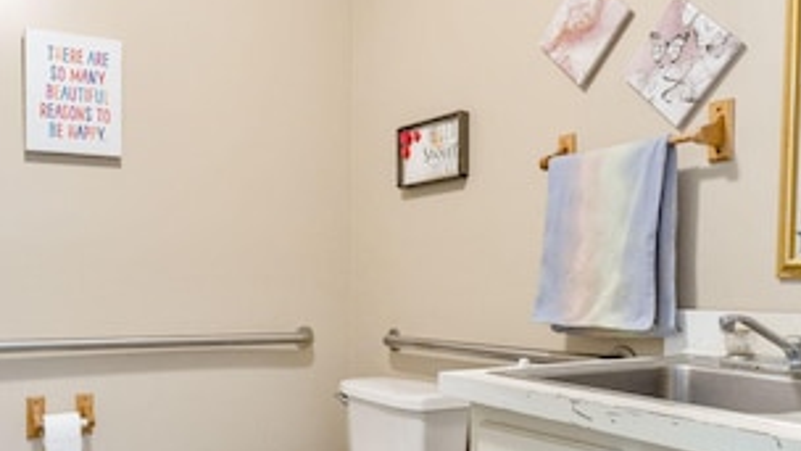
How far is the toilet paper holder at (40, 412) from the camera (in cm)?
214.3
